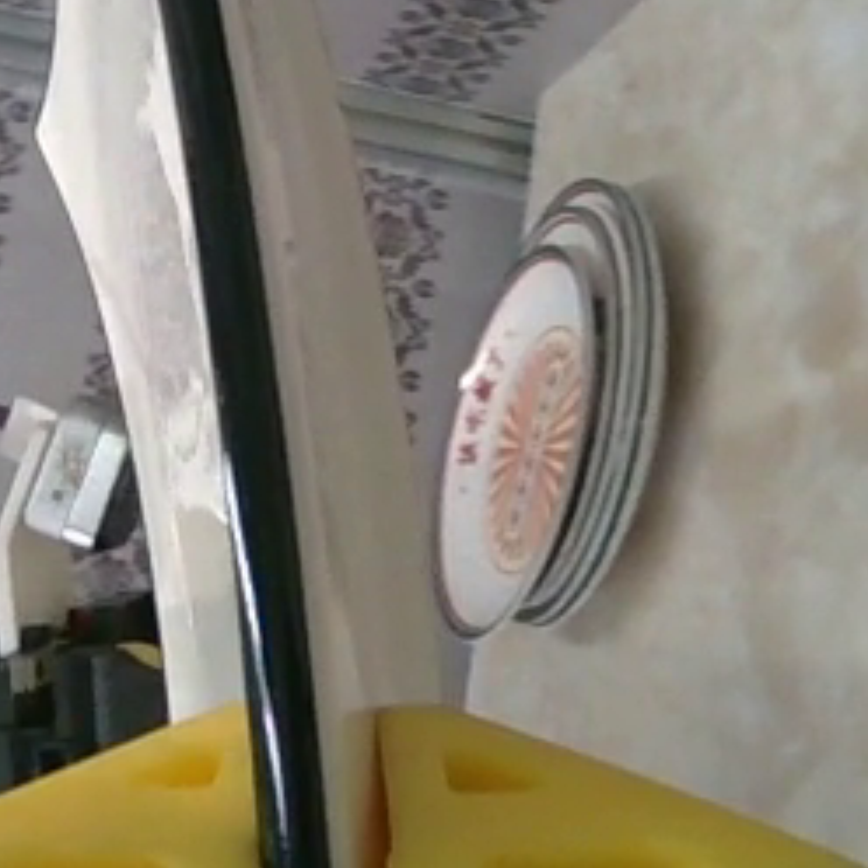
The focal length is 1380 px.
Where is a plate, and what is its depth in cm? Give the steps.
Location: (523, 428)
Edges: (474, 634), (562, 248)
Apparent size = √((562 - 474)² + (634 - 248)²) = 396 px
True size ≈ 17.5 cm
Depth = focal length × true size / apparent size = 1380 × 17.5 / 396 = 61.0 cm
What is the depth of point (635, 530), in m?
0.573
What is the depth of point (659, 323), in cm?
53.6
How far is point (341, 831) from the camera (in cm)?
7.1
